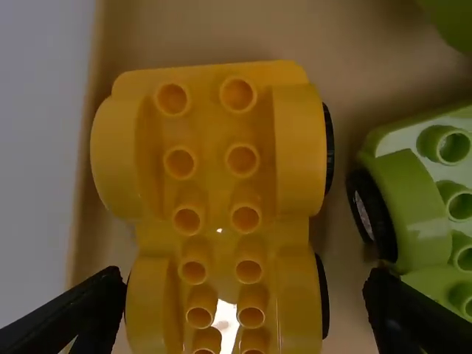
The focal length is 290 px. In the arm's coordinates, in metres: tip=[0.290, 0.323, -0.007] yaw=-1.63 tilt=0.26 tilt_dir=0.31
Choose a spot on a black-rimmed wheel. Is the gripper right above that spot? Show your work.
Black-rimmed wheel: pixel (372, 219)
Where the gripper would land: (243, 284)
Offset right in the image: about 0.037 m
Offset up in the image: about 0.026 m
Image right, in the arm's axes = (cos(yaw), sin(yaw)) = (cos(-1.63), sin(-1.63)) = (-0.059, -0.998)
Image up, in the arm's axes = (-sin(yaw), cos(yaw)) = (0.998, -0.059)
Move = offset right * image right + offset up * image up = 0.037 * (-0.059, -0.998) + 0.026 * (0.998, -0.059) = (0.024, -0.038) m
New position = tip + move = (0.290, 0.323) + (0.024, -0.038) = (0.314, 0.285) m
Distance to move = sqrt(0.024^2 + (-0.038)^2) = 0.045 m
Lined up (within 0.02 m)? 0.045 >= 0.02, so no
